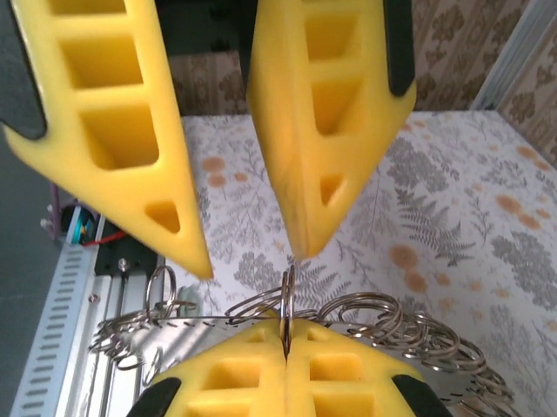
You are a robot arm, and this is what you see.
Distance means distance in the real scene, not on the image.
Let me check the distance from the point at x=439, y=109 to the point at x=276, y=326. 88.9 cm
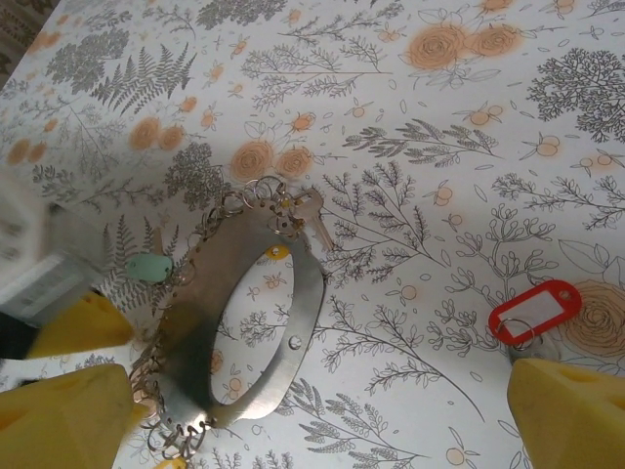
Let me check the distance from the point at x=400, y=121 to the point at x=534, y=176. 9.9 cm
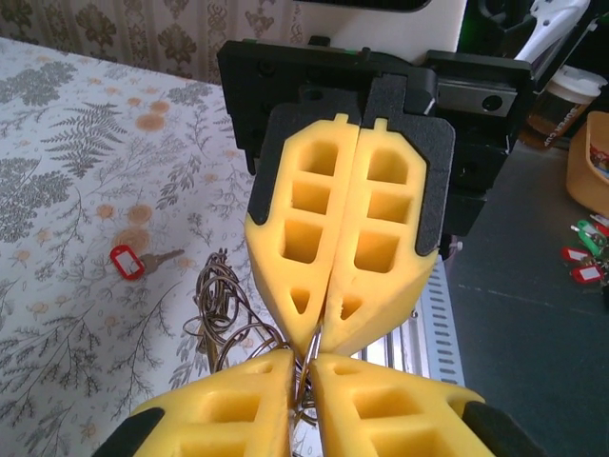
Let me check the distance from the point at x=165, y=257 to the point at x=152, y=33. 45.4 cm
